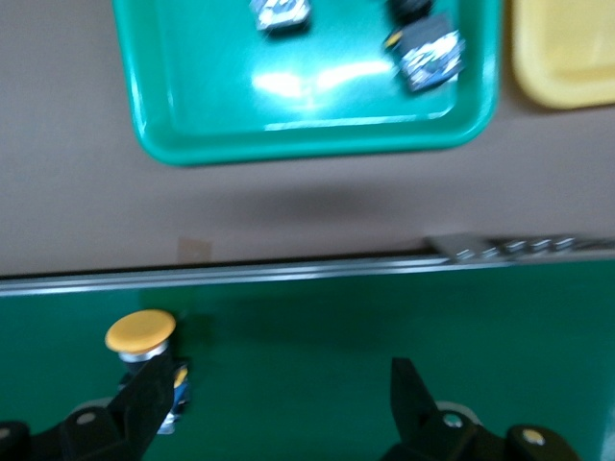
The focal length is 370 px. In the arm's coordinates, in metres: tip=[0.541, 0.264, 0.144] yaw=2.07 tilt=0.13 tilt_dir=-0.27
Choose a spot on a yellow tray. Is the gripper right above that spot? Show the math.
Yellow tray: pixel (562, 37)
Spot straight below the gripper: (302, 300)
Gap right in the image ≈ 0.175 m
Gap up in the image ≈ 0.168 m
Image right, in the arm's axes = (cos(yaw), sin(yaw)) = (cos(2.07), sin(2.07)) = (-0.479, 0.878)
Image up, in the arm's axes = (-sin(yaw), cos(yaw)) = (-0.878, -0.479)
Move = gap right * image right + gap up * image up = 0.175 * (-0.479, 0.878) + 0.168 * (-0.878, -0.479) = (-0.231, 0.073) m
Goal = tip + move = (0.541, 0.264) + (-0.231, 0.073) = (0.310, 0.337) m
Distance to move = sqrt((-0.231)^2 + 0.073^2) = 0.242 m
Lined up (within 0.02 m)? 0.242 >= 0.02, so no
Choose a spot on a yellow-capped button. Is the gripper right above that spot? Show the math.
Yellow-capped button: pixel (139, 331)
Spot straight below the gripper: (302, 300)
Gap right in the image ≈ -0.102 m
Gap up in the image ≈ -0.015 m
Image right, in the arm's axes = (cos(yaw), sin(yaw)) = (cos(2.07), sin(2.07)) = (-0.479, 0.878)
Image up, in the arm's axes = (-sin(yaw), cos(yaw)) = (-0.878, -0.479)
Move = gap right * image right + gap up * image up = -0.102 * (-0.479, 0.878) + (-0.015) * (-0.878, -0.479) = (0.062, -0.082) m
Goal = tip + move = (0.541, 0.264) + (0.062, -0.082) = (0.603, 0.182) m
Distance to move = sqrt(0.062^2 + (-0.082)^2) = 0.103 m
Lined up (within 0.02 m)? 0.103 >= 0.02, so no
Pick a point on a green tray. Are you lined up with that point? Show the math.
Green tray: pixel (223, 93)
Spot straight below the gripper: (302, 300)
Gap right in the image ≈ -0.064 m
Gap up in the image ≈ 0.137 m
Image right, in the arm's axes = (cos(yaw), sin(yaw)) = (cos(2.07), sin(2.07)) = (-0.479, 0.878)
Image up, in the arm's axes = (-sin(yaw), cos(yaw)) = (-0.878, -0.479)
Move = gap right * image right + gap up * image up = -0.064 * (-0.479, 0.878) + 0.137 * (-0.878, -0.479) = (-0.090, -0.122) m
Goal = tip + move = (0.541, 0.264) + (-0.090, -0.122) = (0.451, 0.142) m
Distance to move = sqrt((-0.090)^2 + (-0.122)^2) = 0.152 m
Lined up (within 0.02 m)? 0.152 >= 0.02, so no
